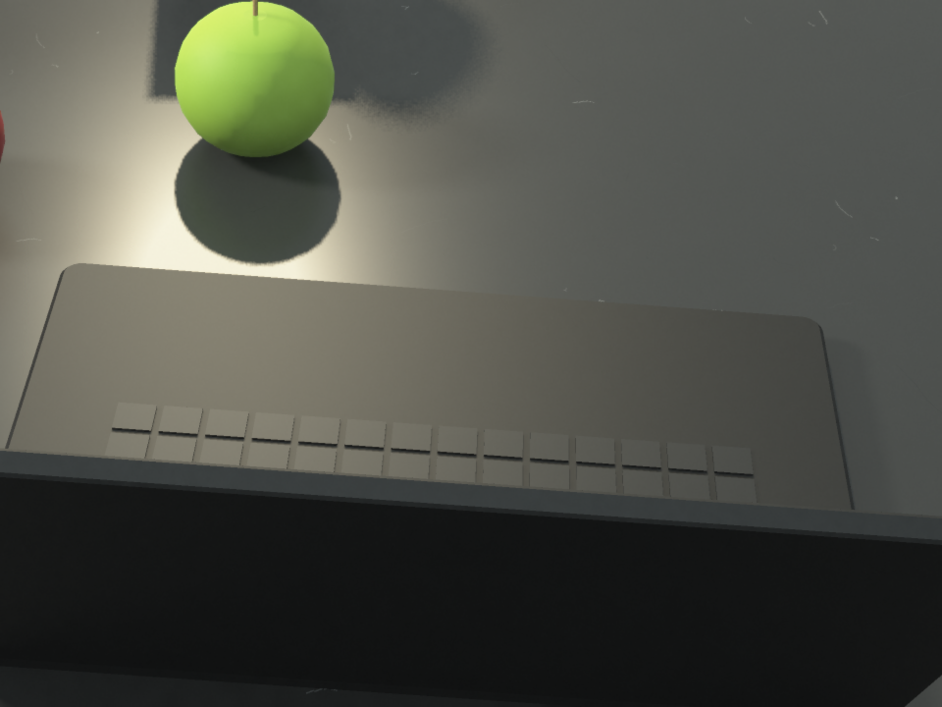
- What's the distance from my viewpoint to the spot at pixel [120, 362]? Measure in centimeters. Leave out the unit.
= 84.4
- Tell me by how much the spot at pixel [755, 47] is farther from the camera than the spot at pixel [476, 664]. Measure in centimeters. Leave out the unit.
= 43.1
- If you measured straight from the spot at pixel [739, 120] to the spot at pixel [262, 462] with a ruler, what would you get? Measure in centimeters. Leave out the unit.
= 37.9
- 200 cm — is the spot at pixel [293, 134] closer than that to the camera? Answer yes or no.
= Yes
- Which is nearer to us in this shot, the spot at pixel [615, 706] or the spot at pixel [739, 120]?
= spot at pixel [615, 706]
